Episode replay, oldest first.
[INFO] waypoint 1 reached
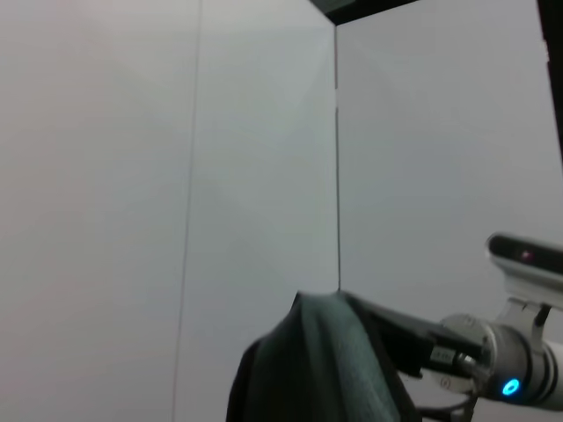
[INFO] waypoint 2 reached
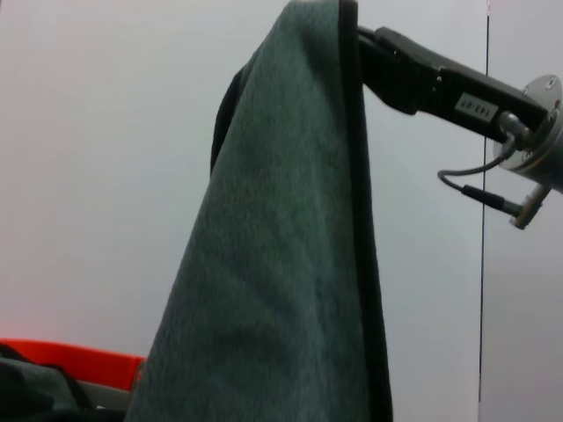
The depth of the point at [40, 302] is 43.1 centimetres.
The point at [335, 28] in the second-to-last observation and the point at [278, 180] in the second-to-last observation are 44.4 centimetres apart.
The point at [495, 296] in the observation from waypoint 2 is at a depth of 88.4 centimetres.
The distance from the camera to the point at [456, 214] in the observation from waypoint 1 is 91.4 centimetres.
